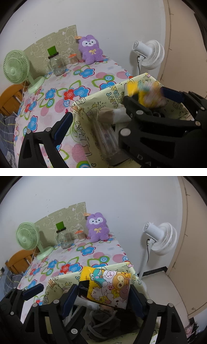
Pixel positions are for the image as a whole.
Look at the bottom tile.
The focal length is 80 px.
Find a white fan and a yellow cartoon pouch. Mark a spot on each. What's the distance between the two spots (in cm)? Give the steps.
White fan: pixel (158, 238), depth: about 46.1 cm
Yellow cartoon pouch: pixel (107, 285), depth: about 9.9 cm
Offset across the image: about 46.9 cm
Depth offset = 46.1 - 9.9 = 36.2 cm
Total distance = sqrt(offset across the image^2 + depth offset^2) = sqrt(46.9^2 + 36.2^2) = 59.2 cm
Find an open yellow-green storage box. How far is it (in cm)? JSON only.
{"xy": [62, 279], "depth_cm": 16.6}
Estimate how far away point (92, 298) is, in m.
0.100
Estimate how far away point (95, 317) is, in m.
0.104
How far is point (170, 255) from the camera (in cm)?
84.1
